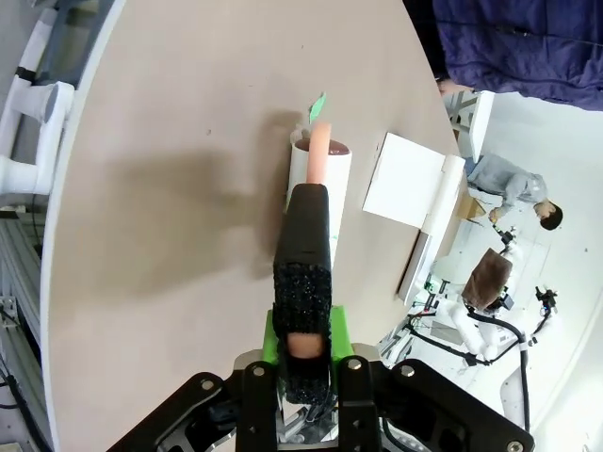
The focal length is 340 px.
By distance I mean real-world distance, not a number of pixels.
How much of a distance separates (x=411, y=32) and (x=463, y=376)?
156.12 inches

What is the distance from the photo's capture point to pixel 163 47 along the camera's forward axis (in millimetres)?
133

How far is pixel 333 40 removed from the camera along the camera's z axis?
0.778 feet

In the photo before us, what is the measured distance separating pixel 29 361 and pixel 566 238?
4441 mm

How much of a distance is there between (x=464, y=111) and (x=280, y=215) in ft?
4.37

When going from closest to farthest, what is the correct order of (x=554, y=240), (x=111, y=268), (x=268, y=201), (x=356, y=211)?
(x=111, y=268)
(x=268, y=201)
(x=356, y=211)
(x=554, y=240)

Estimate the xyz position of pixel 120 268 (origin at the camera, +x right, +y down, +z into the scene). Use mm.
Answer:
(-101, 14, 162)

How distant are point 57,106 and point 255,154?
17.4 cm

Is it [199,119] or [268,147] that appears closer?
[199,119]

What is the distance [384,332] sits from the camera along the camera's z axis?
3.082 ft

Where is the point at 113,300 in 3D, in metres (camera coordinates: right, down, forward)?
(-0.107, 0.032, 0.164)

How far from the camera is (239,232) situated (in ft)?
0.78

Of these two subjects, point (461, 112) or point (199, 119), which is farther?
point (461, 112)

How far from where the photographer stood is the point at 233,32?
161 millimetres

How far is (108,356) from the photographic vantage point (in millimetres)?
172

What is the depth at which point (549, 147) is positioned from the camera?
3.19 meters

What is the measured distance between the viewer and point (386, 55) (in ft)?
1.05
